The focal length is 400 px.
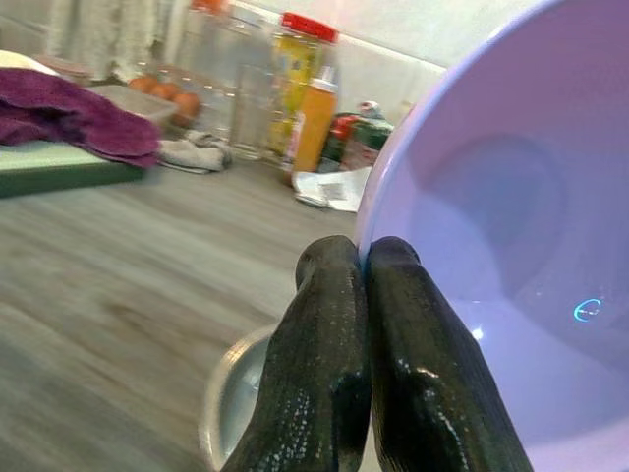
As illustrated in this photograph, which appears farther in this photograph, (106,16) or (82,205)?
(106,16)

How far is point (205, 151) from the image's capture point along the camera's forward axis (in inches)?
21.85

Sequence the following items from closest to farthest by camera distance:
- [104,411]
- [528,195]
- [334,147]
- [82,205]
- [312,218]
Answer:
[528,195], [104,411], [82,205], [312,218], [334,147]

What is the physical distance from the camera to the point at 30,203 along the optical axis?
342 millimetres

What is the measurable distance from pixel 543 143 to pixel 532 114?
0.013m

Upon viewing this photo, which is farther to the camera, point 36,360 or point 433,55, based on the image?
point 433,55

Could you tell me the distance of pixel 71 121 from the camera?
1.389 ft

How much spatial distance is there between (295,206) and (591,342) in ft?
1.422

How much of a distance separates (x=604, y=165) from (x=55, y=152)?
0.449m

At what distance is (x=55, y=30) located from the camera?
0.938 m

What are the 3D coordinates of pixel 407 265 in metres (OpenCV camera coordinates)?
(0.018, 0.007, 0.078)

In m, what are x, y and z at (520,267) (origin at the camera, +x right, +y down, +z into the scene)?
(0.076, 0.014, 0.146)

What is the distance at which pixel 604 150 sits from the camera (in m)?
0.129

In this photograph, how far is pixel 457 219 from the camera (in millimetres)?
135

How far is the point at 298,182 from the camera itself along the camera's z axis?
1.941 ft

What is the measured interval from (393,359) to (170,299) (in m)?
0.258

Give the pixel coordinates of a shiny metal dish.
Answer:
[237,393]

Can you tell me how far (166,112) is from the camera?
25.08 inches
